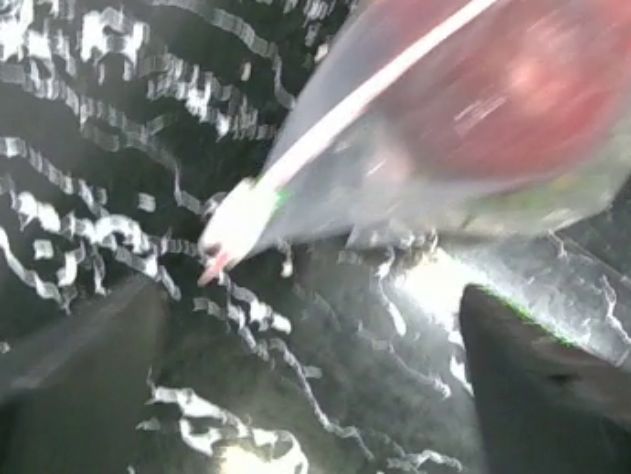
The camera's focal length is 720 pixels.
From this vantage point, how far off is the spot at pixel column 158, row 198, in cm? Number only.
43.9
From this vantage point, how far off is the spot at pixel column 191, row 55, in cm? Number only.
44.8
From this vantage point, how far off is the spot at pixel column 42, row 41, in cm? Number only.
45.1
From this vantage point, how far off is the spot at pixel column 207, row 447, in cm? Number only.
42.3
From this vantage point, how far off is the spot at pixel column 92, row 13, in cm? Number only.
45.2
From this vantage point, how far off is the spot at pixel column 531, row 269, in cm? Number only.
43.1
